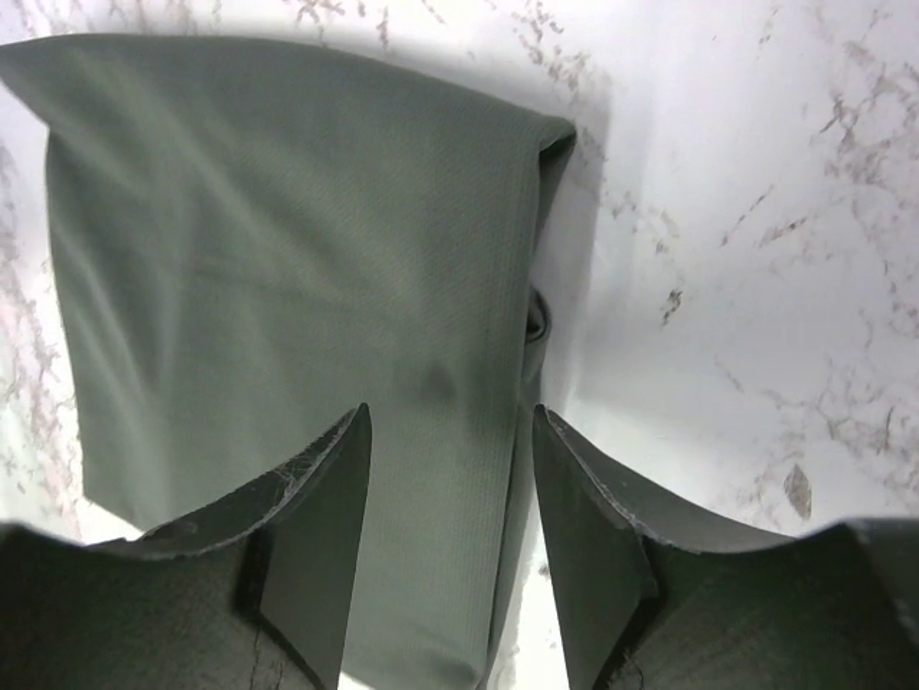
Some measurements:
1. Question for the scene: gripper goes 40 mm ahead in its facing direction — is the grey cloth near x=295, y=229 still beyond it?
yep
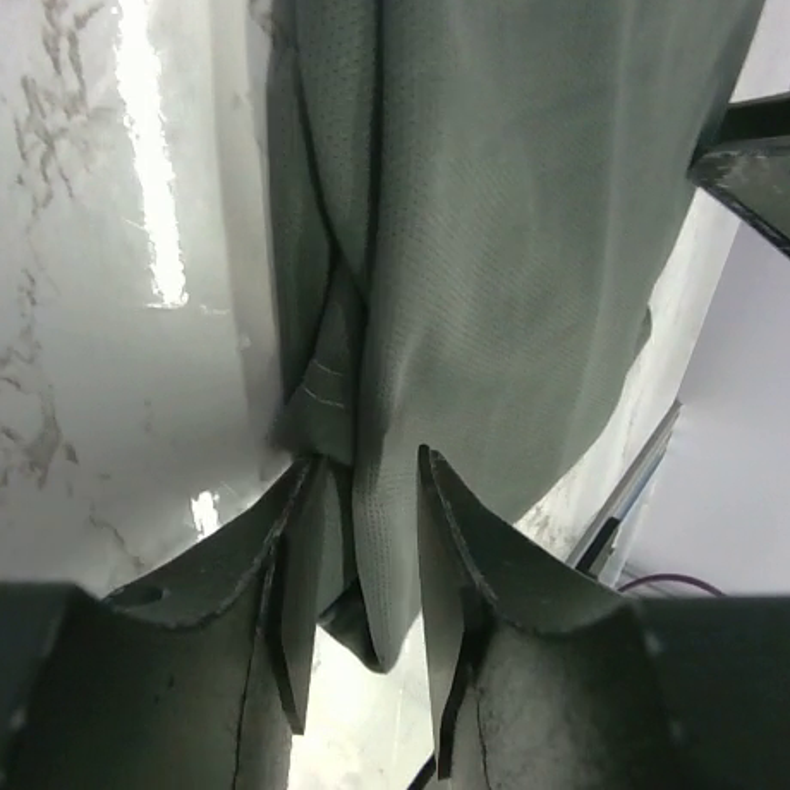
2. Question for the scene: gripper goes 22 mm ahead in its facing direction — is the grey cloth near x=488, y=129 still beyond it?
yep
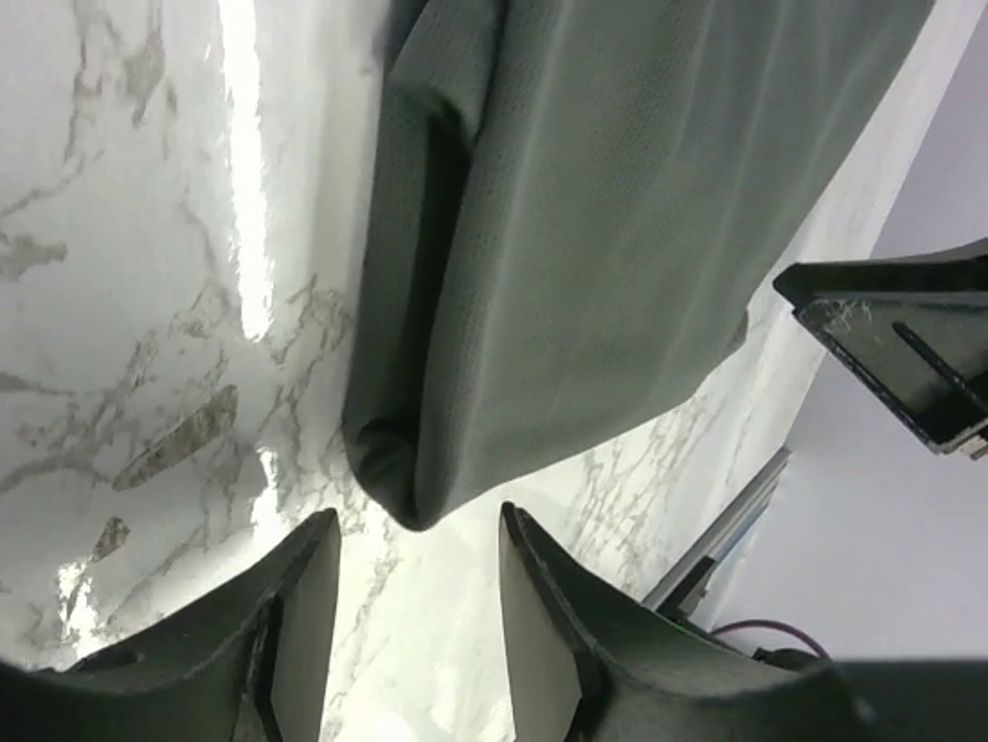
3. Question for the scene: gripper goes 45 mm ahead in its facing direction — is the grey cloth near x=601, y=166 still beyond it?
yep
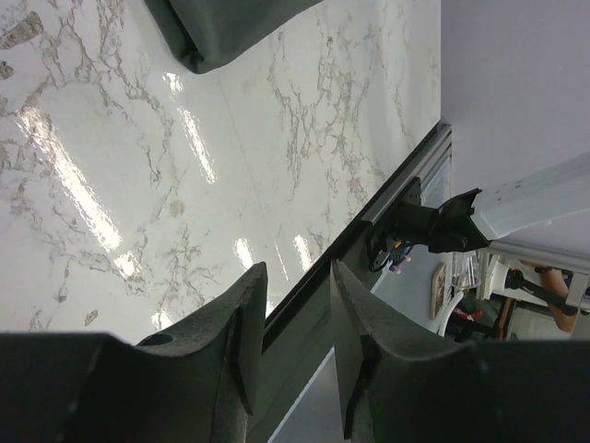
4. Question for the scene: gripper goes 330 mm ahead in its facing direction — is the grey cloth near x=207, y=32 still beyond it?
nope
